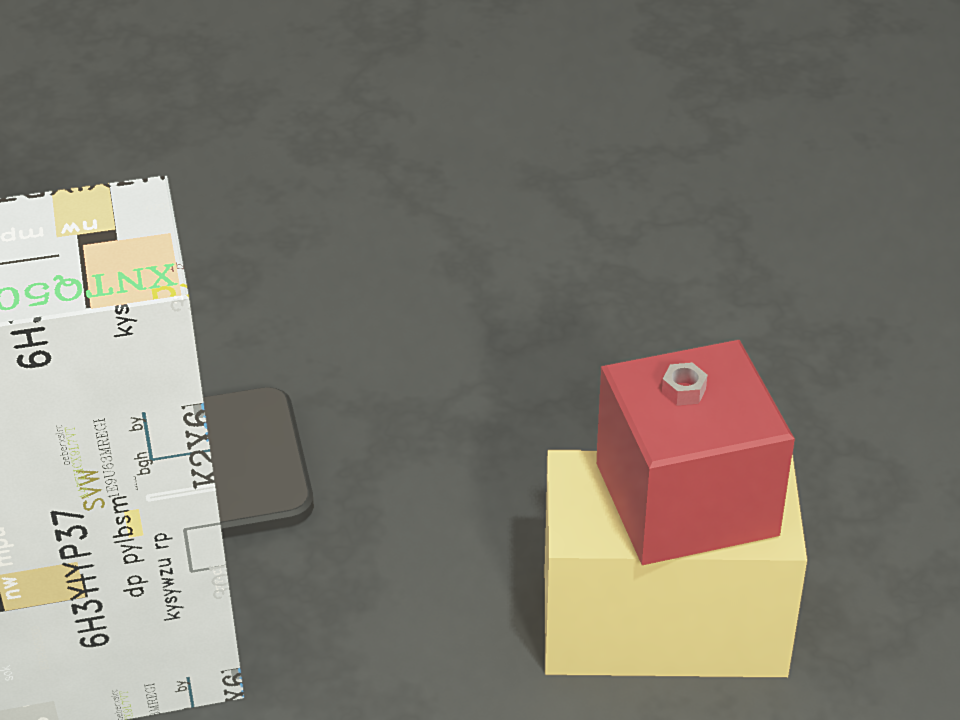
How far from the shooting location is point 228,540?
750 millimetres

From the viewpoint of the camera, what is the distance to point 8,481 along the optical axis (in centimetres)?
60.0

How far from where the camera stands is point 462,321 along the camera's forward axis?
0.842 meters

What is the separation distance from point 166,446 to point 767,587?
0.210 m

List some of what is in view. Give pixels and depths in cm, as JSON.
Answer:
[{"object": "block", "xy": [693, 454], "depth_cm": 62.7}]

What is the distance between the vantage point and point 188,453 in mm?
609

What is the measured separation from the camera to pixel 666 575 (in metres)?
0.665

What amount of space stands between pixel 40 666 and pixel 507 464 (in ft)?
0.681

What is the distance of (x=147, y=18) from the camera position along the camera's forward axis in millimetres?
1015

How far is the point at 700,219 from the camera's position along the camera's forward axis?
0.892m

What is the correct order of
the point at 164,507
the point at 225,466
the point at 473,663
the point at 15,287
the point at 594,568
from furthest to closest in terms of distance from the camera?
the point at 225,466
the point at 473,663
the point at 594,568
the point at 164,507
the point at 15,287

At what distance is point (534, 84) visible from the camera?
3.183 ft

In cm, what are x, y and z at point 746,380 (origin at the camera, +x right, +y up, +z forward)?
(8.8, -0.7, 65.1)

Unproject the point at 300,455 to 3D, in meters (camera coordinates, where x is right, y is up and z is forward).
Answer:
(-0.070, -0.037, 0.772)

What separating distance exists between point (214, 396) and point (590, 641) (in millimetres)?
199

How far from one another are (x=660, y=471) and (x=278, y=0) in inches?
19.16

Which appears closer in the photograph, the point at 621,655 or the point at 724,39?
the point at 621,655
